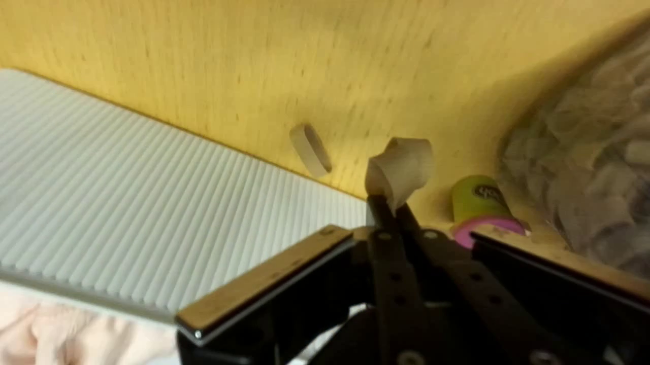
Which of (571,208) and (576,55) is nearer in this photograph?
(571,208)

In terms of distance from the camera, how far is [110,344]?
0.248m

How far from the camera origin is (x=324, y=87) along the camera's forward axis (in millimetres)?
262

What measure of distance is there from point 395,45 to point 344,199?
0.141 m

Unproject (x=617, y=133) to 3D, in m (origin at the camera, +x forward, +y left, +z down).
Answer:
(0.178, -0.140, -0.024)

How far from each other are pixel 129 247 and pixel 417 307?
188 mm

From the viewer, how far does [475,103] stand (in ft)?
0.844

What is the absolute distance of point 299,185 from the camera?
317 millimetres

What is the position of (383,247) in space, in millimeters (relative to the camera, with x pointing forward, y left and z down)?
(116, -18, 20)

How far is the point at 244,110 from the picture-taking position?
282 mm

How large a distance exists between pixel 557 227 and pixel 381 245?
14.7 centimetres

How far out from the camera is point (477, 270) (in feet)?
0.328

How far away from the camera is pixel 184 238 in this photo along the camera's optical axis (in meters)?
0.236

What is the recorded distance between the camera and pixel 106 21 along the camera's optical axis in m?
0.245

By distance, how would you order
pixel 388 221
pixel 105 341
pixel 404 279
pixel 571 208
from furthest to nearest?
1. pixel 105 341
2. pixel 571 208
3. pixel 388 221
4. pixel 404 279

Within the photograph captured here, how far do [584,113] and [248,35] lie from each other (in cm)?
20.4

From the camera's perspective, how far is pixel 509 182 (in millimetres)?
277

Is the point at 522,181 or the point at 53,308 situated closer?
the point at 53,308

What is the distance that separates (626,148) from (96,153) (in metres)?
0.302

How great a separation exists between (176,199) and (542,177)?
233mm

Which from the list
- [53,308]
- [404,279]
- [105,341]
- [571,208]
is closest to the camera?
[404,279]

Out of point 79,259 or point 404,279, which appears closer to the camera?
point 404,279

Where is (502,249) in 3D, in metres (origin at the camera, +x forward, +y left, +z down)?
(0.116, -0.055, 0.021)
